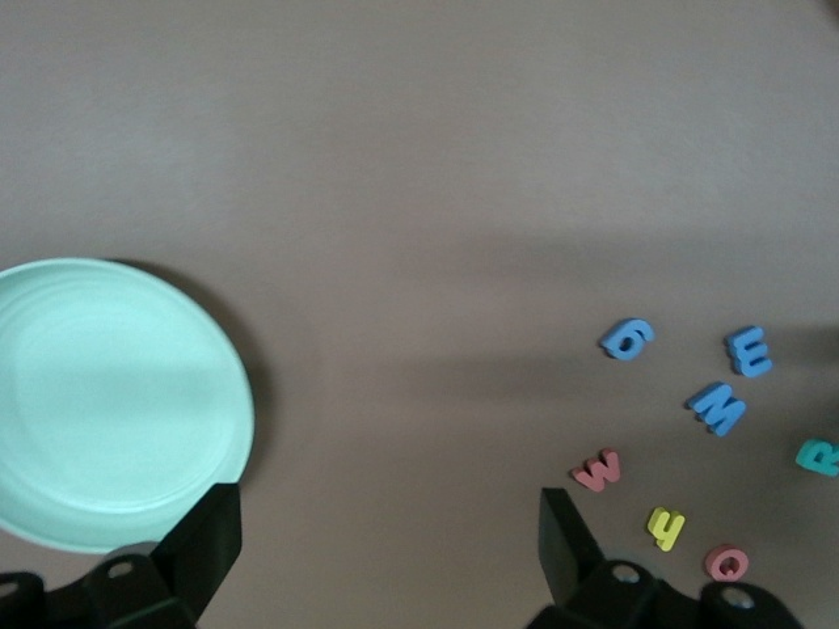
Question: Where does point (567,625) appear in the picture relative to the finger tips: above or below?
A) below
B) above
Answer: A

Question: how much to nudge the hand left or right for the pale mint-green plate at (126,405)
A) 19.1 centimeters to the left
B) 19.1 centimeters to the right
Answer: A

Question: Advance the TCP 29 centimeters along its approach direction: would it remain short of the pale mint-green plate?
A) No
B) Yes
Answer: A

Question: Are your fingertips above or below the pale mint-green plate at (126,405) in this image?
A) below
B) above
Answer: A

